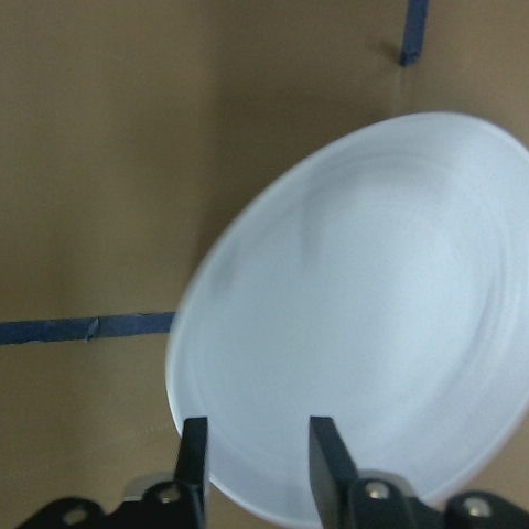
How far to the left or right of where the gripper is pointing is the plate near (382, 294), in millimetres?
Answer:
Right: 66 mm
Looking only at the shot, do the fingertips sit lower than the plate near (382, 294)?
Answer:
Yes
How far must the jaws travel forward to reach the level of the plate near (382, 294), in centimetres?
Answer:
Around 9.1 cm
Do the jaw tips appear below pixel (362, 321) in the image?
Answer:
Yes
